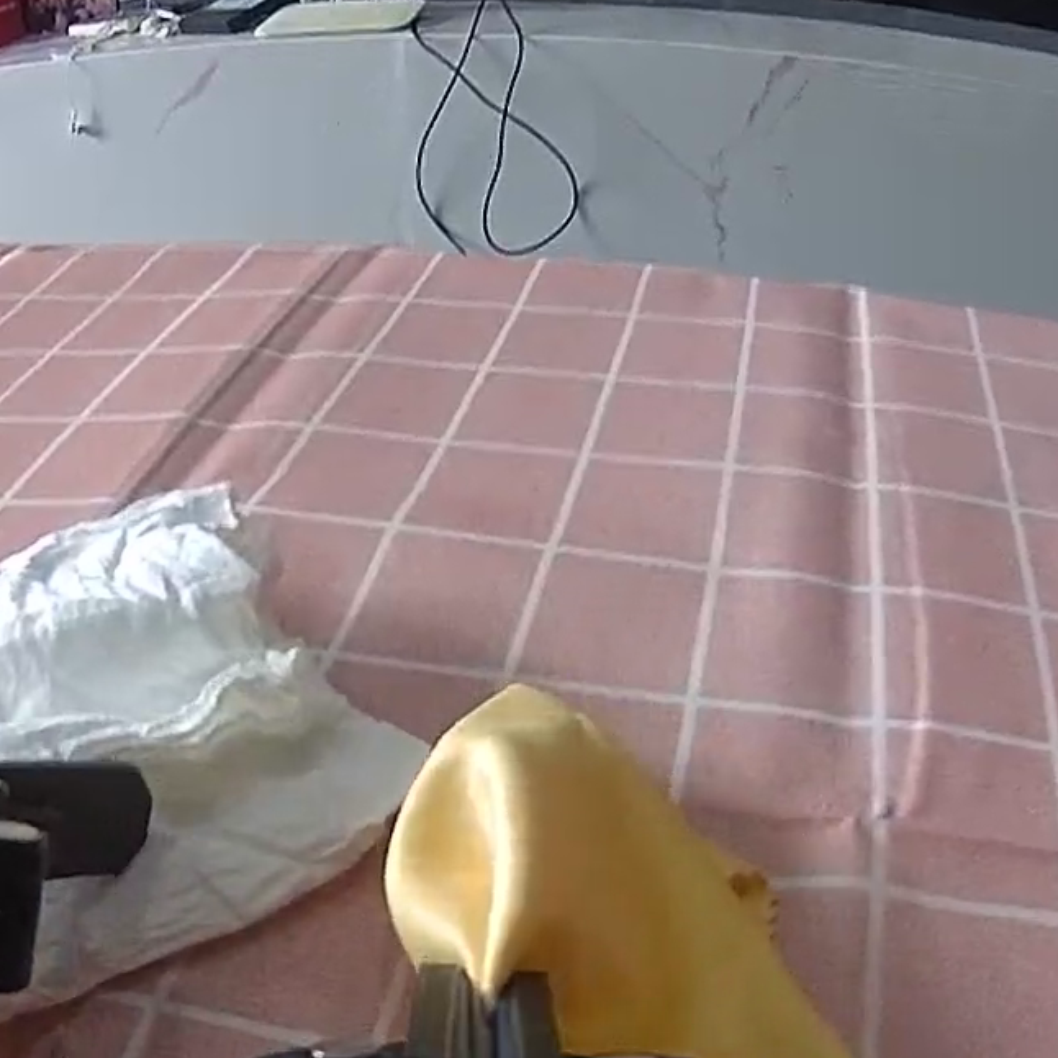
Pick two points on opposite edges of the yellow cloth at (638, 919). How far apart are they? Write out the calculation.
True size ≈ 7.0 cm
Edge pixels: (411, 787), (841, 1038)
Size in the image = sqrt((841 - 411)^2 + (1038 - 787)^2) = 498 px
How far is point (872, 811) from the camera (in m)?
0.21
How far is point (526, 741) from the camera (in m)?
0.17
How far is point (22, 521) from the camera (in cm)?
29.9
